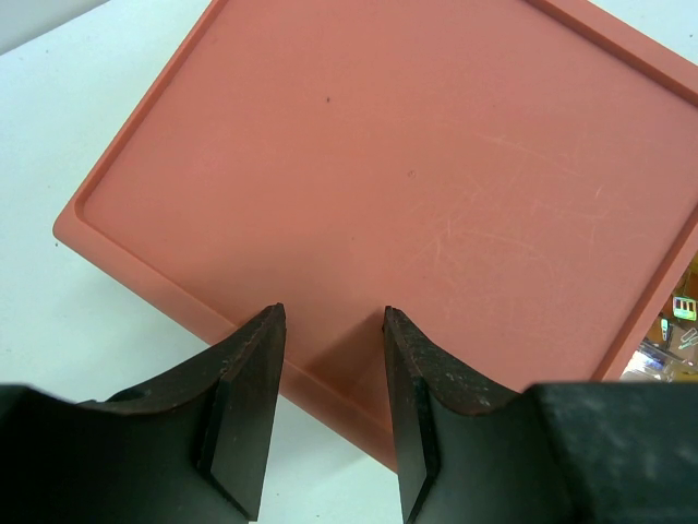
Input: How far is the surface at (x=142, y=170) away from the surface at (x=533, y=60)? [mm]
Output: about 153 mm
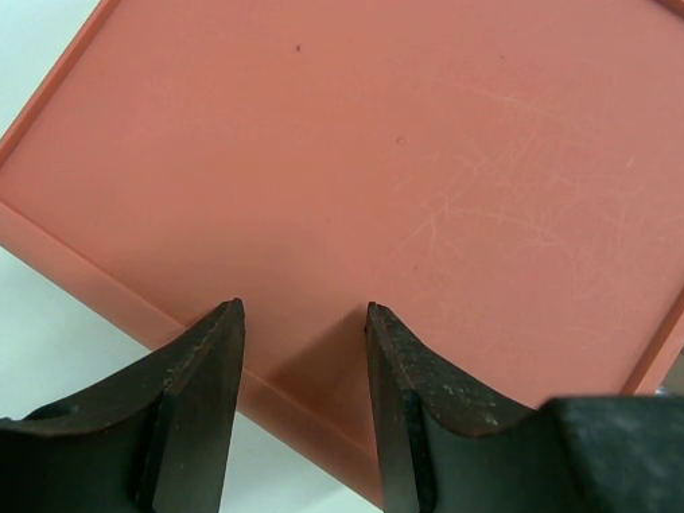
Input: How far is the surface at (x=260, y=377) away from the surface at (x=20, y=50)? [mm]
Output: about 269 mm
